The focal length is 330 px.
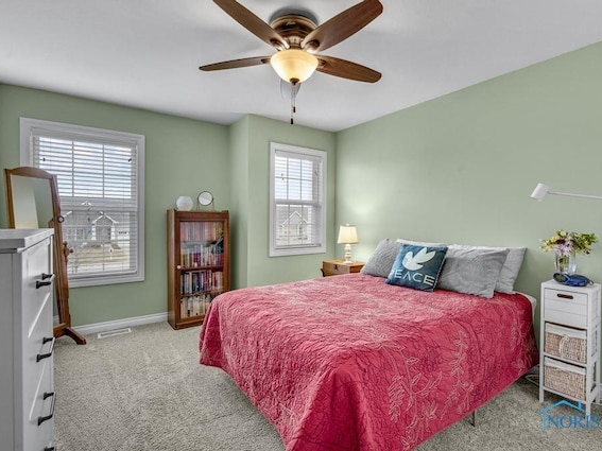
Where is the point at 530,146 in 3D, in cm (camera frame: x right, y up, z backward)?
(189, 65, -261)

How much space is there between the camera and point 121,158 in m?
3.75

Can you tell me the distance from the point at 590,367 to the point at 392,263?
158cm

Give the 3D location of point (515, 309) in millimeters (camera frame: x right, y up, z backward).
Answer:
(1528, -597, -2265)

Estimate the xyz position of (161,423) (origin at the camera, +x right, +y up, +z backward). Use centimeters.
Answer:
(-84, -121, -204)

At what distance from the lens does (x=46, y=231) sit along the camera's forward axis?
1.29 meters

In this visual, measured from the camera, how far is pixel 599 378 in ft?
7.19

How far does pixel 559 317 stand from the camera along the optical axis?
2119 mm

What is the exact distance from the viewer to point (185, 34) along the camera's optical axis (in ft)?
7.45

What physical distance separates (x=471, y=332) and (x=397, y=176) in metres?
2.22

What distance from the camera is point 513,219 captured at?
8.93 feet

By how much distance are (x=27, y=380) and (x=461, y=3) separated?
2571 mm

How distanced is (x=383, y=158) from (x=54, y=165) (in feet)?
11.6

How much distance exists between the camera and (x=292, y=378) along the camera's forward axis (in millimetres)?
1600

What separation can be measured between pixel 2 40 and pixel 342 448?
3.34m

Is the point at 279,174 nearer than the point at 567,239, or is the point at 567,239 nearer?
the point at 567,239

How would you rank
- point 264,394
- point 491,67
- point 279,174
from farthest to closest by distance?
point 279,174 > point 491,67 > point 264,394

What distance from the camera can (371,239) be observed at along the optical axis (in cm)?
414

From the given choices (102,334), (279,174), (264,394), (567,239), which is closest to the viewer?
(264,394)

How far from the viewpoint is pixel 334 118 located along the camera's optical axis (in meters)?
4.07

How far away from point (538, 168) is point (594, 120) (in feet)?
1.50

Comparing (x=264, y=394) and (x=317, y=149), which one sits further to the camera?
(x=317, y=149)
